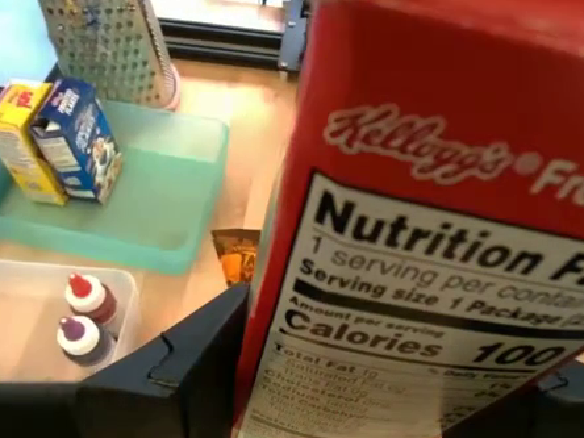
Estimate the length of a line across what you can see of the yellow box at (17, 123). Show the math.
Physical size ≈ 12.7 cm
Endpoints: (11, 82), (28, 196)
Size in pixels = √((28 − 11)² + (196 − 82)²) = 115 px
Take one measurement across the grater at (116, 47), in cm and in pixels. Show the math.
Physical size ≈ 13.1 cm
Endpoints: (54, 47), (166, 47)
Size in pixels = 166 − 54 = 112 px
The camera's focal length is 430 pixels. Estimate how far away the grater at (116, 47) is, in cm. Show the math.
Depth = focal length × physical size ÷ size in pixels = 430 × 13.1 ÷ 112 = 50.3 cm
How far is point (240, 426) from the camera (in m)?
0.090
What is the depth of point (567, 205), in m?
0.035
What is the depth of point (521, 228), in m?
0.038
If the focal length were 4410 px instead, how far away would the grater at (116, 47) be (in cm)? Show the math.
Depth = focal length × physical size ÷ size in pixels = 4410 × 13.1 ÷ 112 = 515.8 cm
